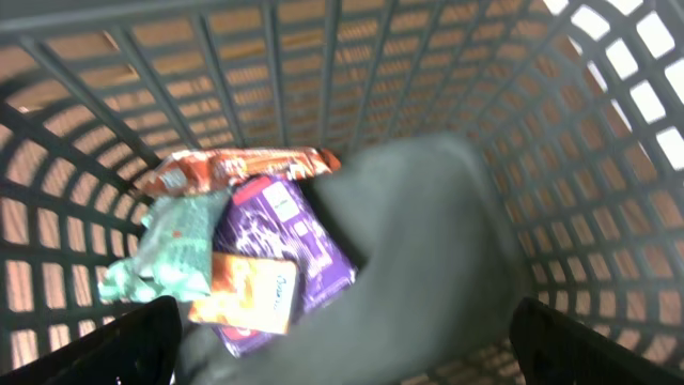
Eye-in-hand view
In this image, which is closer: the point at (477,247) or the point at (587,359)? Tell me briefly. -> the point at (587,359)
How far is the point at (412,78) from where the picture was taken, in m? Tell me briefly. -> Depth: 0.277 meters.
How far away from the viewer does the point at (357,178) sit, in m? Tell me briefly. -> Depth: 0.383 meters.
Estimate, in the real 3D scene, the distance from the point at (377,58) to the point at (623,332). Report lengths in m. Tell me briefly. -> The distance is about 0.273 meters.
